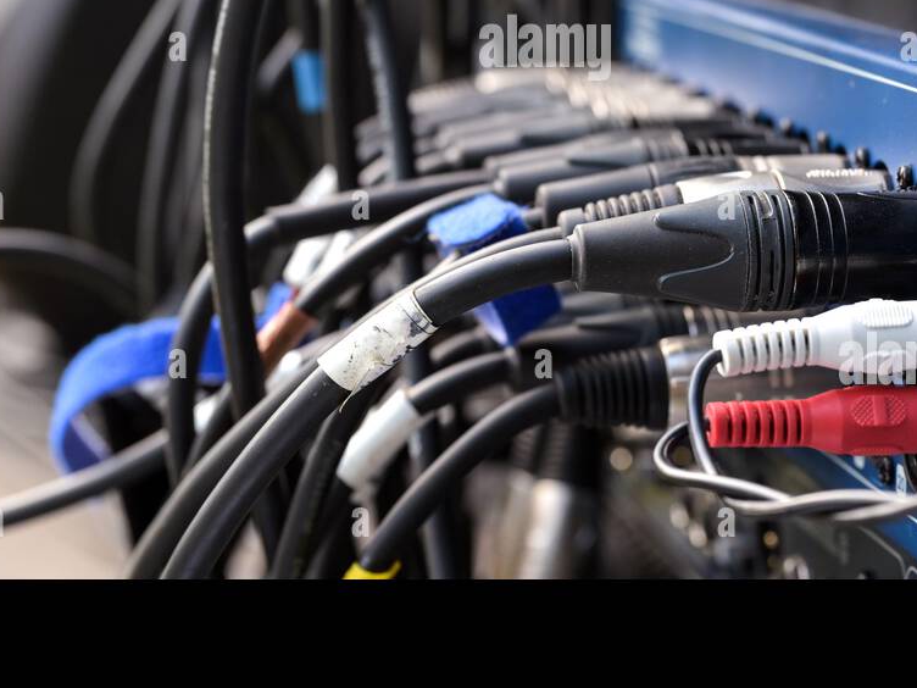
How distant is the cable strain relief boot at 694,251 from the red rca connector at 842,420 in cm? Number only.
Answer:
3.6
Range to the white rca connector at 851,340 in cm? Number only.
Answer:
37.5
Planning a pinch grasp on the cable strain relief boot at 694,251: how wide is it in cm? Number only.
Answer:
1.6
